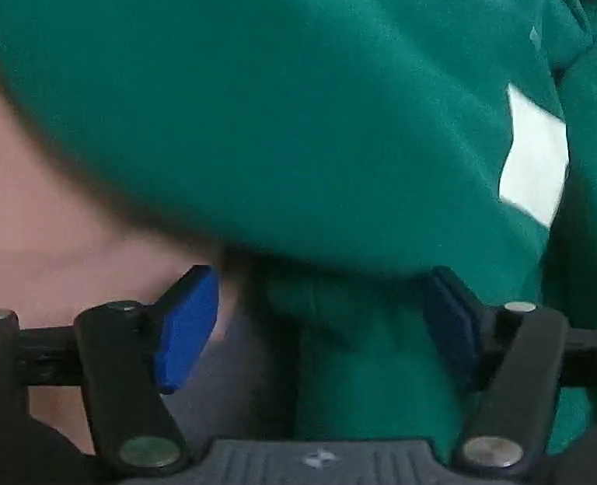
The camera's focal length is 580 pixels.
How far away does pixel (271, 340) sit from the point where this was shot? Reply in plain English. 216 millimetres from the camera.
Depth reading at pixel (251, 416)? Reply in plain English. Estimated at 203 millimetres.
Give me the depth of pixel (523, 413). Reply in plain English. Close to 72 millimetres.
Does pixel (255, 346) lie farther from the camera than pixel (4, 156)? (yes/no) Yes
What's the distance to pixel (85, 228) from the camera position? Reply in plain English. About 180 millimetres from the camera.
I want to know how far pixel (584, 8) is from the camera. Reply in plain English. I'd say 404 millimetres.
Work out how far pixel (251, 416) is from pixel (255, 346). Reply in plain English. Roughly 26 millimetres in a straight line.
